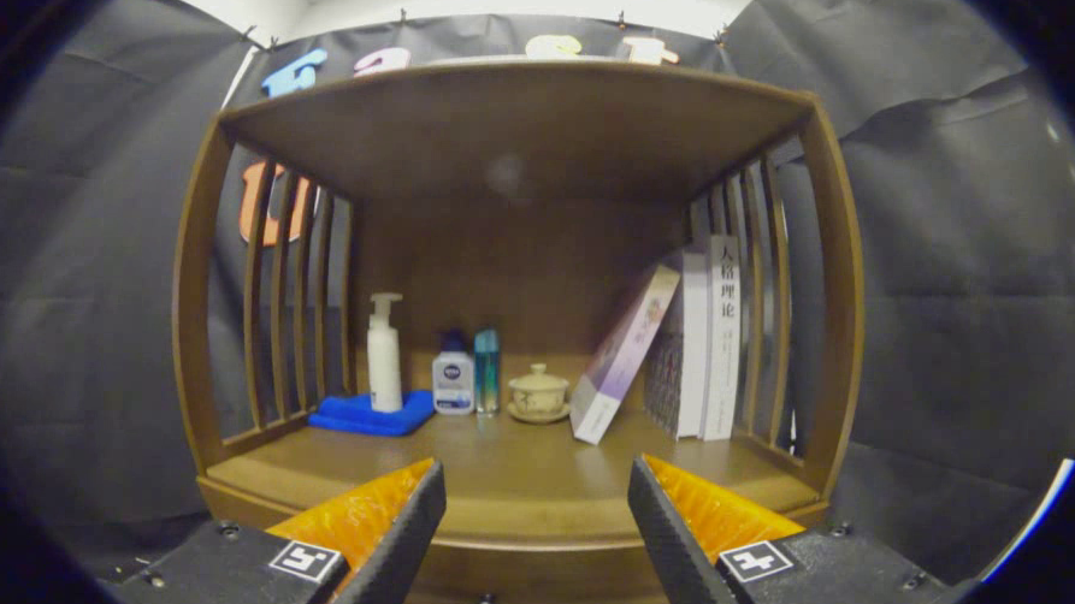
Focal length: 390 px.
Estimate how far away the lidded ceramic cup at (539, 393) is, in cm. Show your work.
Real span ≈ 7.5 cm
Edges: (509, 393), (568, 393)
Apparent span = 568 − 509 = 59 px
Depth = focal length × real span ÷ apparent span = 390 × 7.5 ÷ 59 = 49.6 cm
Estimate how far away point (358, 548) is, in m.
0.076
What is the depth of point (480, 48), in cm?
91.9
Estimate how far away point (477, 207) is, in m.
0.553
